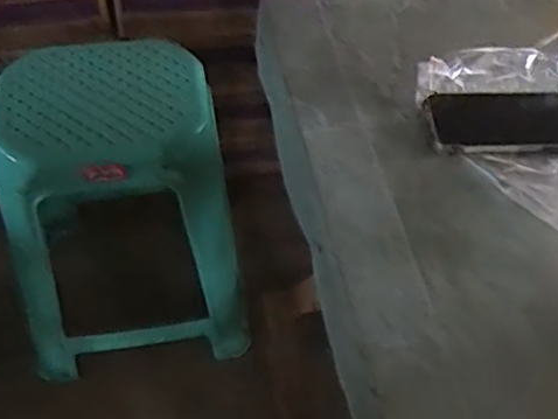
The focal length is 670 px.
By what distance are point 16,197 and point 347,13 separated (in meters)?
0.65

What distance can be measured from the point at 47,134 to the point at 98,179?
0.382 ft

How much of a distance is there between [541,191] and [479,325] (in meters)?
0.17

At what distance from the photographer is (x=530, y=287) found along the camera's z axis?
554mm

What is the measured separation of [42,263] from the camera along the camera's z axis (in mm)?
1230

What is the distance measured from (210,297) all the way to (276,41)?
0.67 meters

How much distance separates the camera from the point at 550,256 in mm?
573

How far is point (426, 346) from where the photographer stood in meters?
0.51

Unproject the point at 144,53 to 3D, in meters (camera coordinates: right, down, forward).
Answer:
(-0.224, -0.260, 1.125)

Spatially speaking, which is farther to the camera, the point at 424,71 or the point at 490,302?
the point at 424,71

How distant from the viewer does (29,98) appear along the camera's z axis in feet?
3.58

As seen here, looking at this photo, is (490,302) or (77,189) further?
(77,189)

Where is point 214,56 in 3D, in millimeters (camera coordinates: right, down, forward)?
(-120, -283, 1249)

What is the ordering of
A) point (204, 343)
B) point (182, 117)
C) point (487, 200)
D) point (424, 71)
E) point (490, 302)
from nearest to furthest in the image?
point (490, 302)
point (487, 200)
point (424, 71)
point (182, 117)
point (204, 343)

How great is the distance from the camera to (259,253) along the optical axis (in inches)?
63.80

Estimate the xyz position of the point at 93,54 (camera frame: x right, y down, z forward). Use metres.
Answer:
(-0.311, -0.261, 1.142)

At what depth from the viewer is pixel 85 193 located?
3.593 feet

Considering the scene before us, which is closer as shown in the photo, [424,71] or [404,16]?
[424,71]

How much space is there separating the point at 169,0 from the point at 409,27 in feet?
2.00

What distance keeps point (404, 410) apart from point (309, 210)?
22.4 centimetres

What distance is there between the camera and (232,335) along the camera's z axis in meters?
1.50

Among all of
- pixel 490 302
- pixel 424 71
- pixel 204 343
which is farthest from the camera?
pixel 204 343

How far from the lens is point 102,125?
106.0cm
